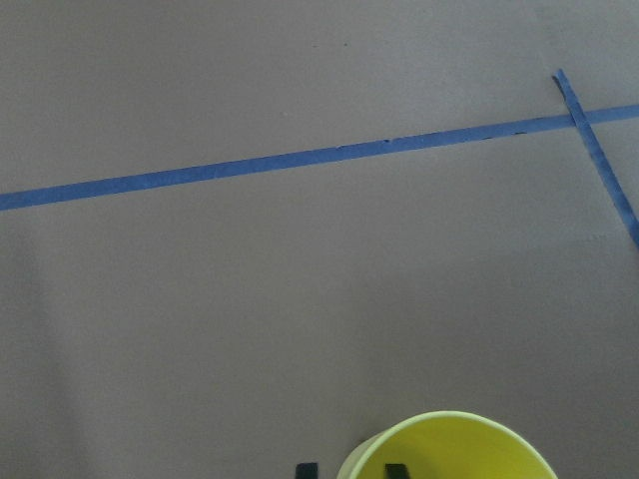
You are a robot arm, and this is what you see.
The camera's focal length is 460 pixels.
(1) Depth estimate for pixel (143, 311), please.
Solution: 24 centimetres.
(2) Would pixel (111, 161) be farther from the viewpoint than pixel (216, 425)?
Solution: Yes.
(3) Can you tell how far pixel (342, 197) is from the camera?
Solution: 27 centimetres.
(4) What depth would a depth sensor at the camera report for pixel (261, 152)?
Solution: 28 centimetres.
